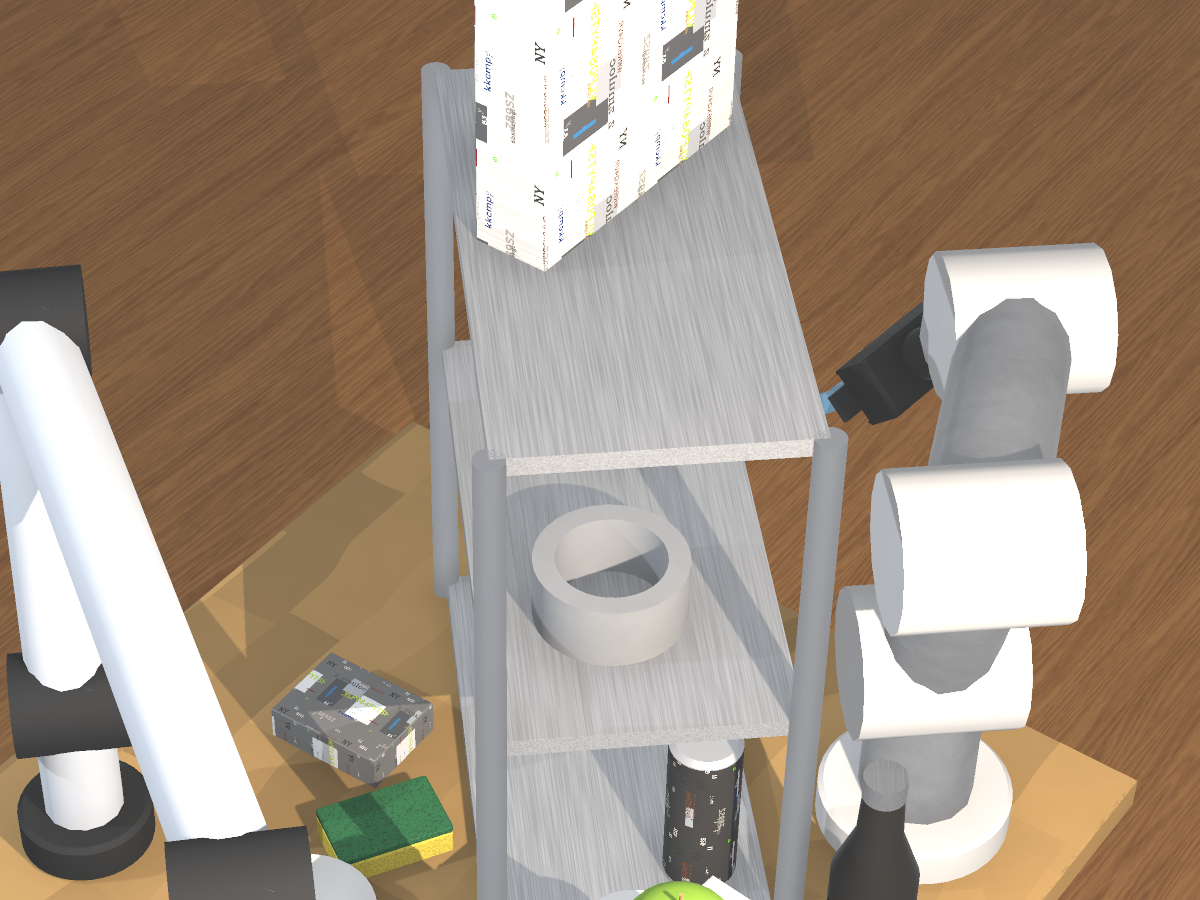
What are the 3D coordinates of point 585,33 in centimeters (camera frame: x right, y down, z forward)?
(-0.9, -25.3, 180.3)

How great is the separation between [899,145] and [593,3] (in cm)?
221.0

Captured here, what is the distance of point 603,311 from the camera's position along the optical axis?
1.85 meters

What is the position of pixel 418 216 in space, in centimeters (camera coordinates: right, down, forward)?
(-23.4, -30.1, 382.4)

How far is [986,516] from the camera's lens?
1889 millimetres

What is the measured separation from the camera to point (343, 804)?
2.17 meters

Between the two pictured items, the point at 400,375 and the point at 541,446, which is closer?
the point at 541,446

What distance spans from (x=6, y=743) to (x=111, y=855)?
102.0cm

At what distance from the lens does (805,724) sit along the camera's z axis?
191.4 cm

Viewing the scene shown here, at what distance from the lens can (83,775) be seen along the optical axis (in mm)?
2098

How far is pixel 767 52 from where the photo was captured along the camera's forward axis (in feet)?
13.54

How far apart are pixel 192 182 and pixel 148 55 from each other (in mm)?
309

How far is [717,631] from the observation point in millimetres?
1986

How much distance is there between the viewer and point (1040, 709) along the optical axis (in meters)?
3.18

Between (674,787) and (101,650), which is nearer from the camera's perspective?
(101,650)

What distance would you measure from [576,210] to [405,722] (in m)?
0.51

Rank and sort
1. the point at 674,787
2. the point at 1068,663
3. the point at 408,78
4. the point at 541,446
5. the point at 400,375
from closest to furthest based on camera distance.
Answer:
the point at 541,446, the point at 674,787, the point at 1068,663, the point at 400,375, the point at 408,78
